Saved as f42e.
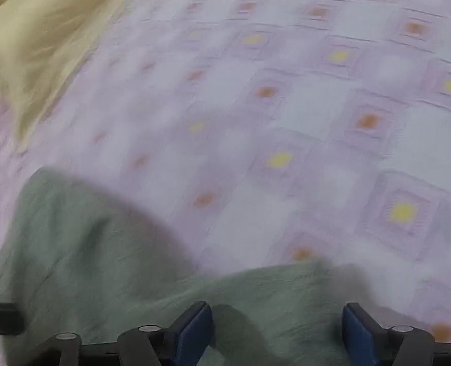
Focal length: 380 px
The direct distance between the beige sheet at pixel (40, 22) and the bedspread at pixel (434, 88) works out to 52.3 centimetres.
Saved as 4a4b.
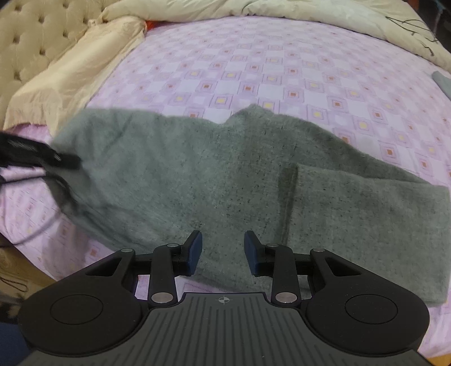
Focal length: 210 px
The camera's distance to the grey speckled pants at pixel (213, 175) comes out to 24.9 centimetres.
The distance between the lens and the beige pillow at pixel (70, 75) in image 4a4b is 41.2 centimetres.
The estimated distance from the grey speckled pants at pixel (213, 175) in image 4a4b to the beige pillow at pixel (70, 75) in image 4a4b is 53.6 centimetres.
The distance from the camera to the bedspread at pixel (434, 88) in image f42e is 21.7 centimetres.
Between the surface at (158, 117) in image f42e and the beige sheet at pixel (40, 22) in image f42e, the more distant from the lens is the beige sheet at pixel (40, 22) in image f42e.
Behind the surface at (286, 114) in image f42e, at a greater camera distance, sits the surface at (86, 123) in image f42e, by 13.4 centimetres.
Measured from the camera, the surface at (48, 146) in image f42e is 42.8 centimetres away.
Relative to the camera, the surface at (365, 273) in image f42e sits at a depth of 18.7 centimetres.
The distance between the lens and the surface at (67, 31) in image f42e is 51.9 centimetres.
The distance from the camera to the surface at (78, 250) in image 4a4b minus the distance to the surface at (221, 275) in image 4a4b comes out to 5.0 centimetres.
